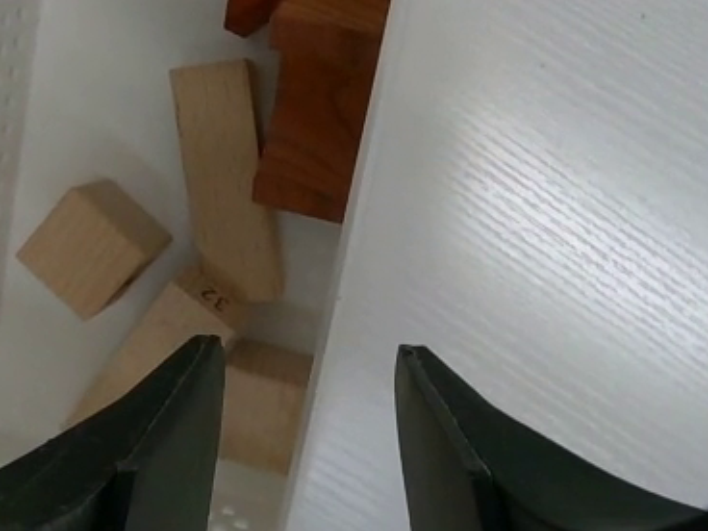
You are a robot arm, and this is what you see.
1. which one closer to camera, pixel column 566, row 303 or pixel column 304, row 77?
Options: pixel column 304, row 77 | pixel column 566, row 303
pixel column 304, row 77
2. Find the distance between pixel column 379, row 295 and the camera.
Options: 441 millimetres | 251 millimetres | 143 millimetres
251 millimetres
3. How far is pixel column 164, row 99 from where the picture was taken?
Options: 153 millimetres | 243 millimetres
243 millimetres
